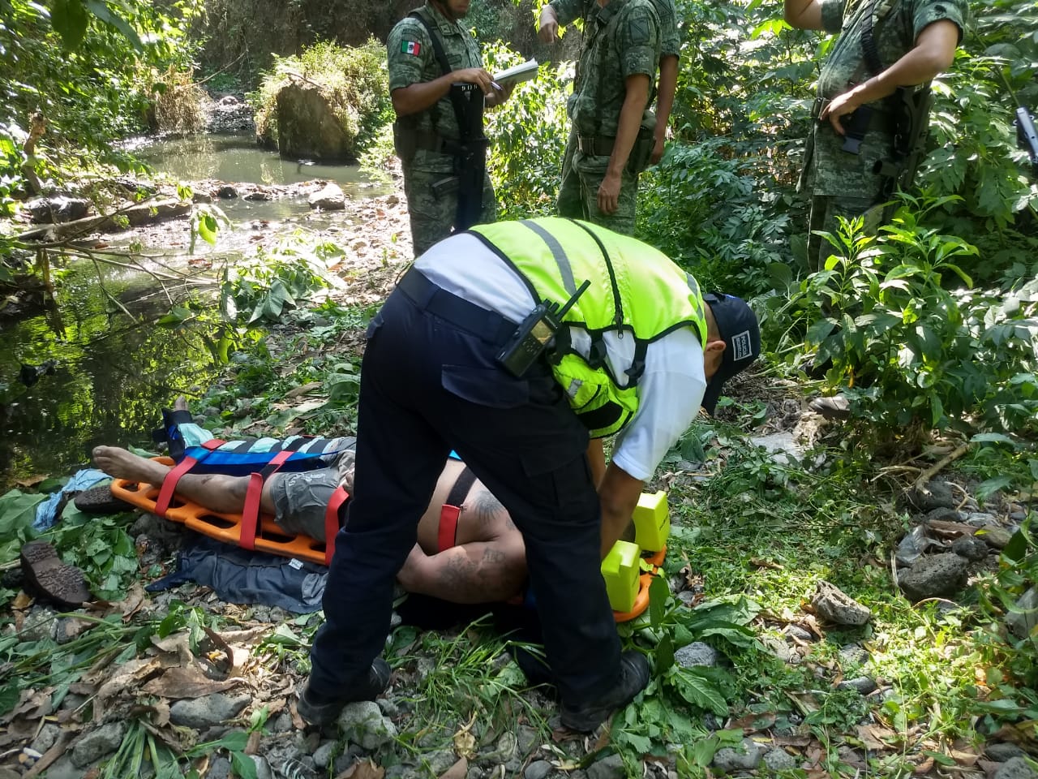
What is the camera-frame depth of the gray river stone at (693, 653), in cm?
217.0
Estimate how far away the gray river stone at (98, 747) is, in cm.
192.1
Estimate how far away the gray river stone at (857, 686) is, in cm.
207.6
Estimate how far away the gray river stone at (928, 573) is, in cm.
230.3
